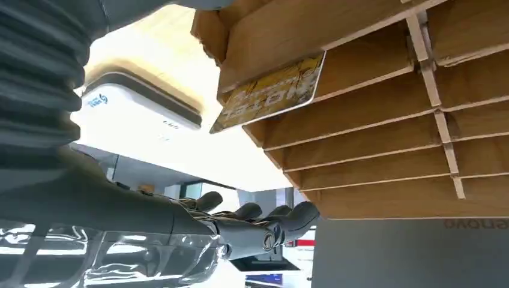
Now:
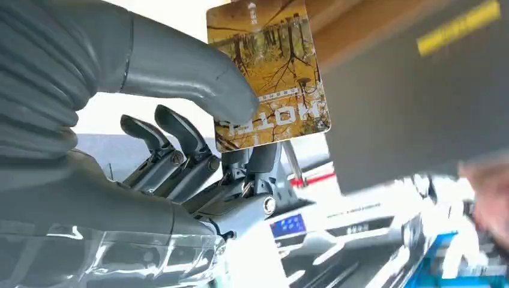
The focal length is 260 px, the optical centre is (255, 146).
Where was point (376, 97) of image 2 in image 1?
[376, 240]
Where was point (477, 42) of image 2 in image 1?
[495, 238]
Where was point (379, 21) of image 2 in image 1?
[392, 206]
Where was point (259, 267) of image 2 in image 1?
out of view
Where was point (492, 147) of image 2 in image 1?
out of view
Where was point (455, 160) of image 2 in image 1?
out of view
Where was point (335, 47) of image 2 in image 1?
[342, 206]
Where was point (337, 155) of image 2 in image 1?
[318, 280]
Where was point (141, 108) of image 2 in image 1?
[154, 146]
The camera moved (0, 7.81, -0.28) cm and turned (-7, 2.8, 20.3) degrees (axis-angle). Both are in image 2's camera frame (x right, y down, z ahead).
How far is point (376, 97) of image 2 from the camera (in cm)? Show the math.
Match in image 1: (376, 240)
Lens distortion: small
With the camera's turn undone = (376, 240) rotated by (7, -2.8, -20.3) degrees = (377, 162)
Shift in y = 162 - 97 = 65 px
Pixels from centre = 162 - 146 = 16 px
Depth = (focal length · move down - pixels from centre · move ahead) / shift = (260 · 7.81 - 16 · (-0.28)) / 65 = (2030.6 - (-4.48)) / 65 = 2035.08 / 65 = 31.3 cm
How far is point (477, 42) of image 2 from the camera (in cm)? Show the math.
Match in image 1: (495, 238)
Lens distortion: small
With the camera's turn undone = (495, 238) rotated by (7, -2.8, -20.3) degrees = (480, 121)
Shift in y = 121 - 42 = 79 px
Pixels from centre = 121 - 146 = -25 px
Depth = (focal length · move down - pixels from centre · move ahead) / shift = (260 · 7.81 - (-25) · (-0.28)) / 79 = (2030.6 - 7) / 79 = 2023.6 / 79 = 25.6 cm
